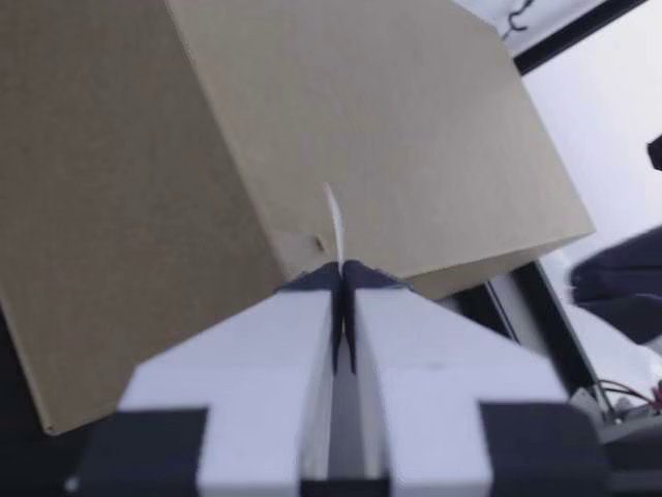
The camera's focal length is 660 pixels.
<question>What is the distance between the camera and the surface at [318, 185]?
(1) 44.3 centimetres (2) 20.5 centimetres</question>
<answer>(2)</answer>
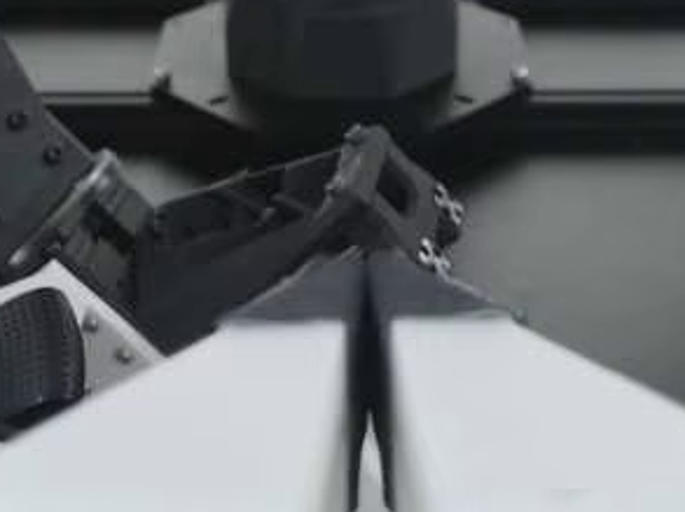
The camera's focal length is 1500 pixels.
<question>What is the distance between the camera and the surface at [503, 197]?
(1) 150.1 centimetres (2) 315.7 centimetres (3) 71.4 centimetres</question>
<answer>(3)</answer>
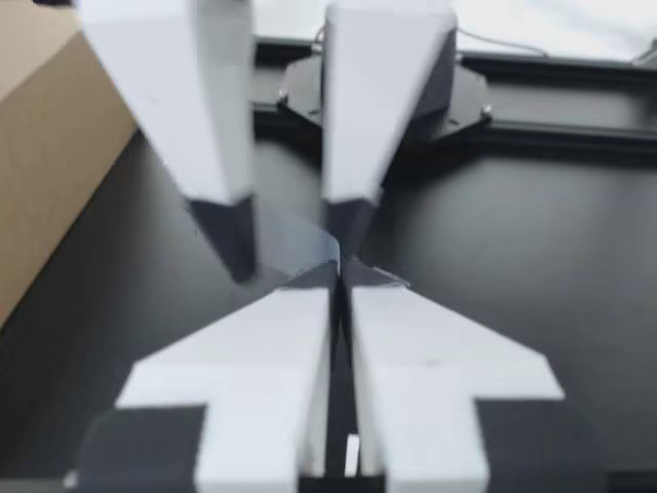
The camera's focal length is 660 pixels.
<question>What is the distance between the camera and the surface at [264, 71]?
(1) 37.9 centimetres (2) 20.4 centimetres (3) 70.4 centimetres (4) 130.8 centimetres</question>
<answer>(3)</answer>
